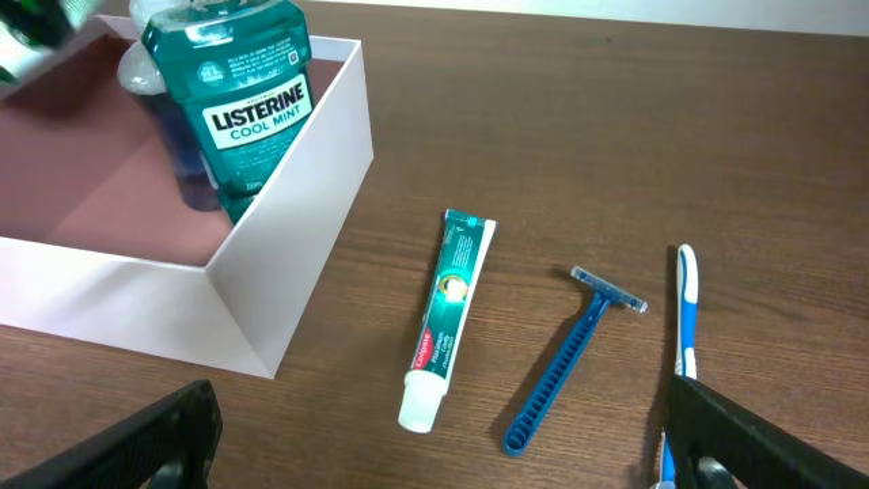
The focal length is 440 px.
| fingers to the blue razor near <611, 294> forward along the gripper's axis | 14.6 cm |
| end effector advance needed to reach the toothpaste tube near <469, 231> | 18.9 cm |
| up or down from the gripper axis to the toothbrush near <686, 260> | down |
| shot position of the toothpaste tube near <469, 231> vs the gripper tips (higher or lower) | higher |
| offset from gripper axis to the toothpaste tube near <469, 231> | right 2.3 cm, down 4.0 cm |
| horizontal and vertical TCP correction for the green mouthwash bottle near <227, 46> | left 9.6 cm, up 7.0 cm |
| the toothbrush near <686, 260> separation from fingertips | 23.6 cm |
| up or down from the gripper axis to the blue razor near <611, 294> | down |
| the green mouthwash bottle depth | 20.5 cm |
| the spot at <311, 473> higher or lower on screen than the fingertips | lower |
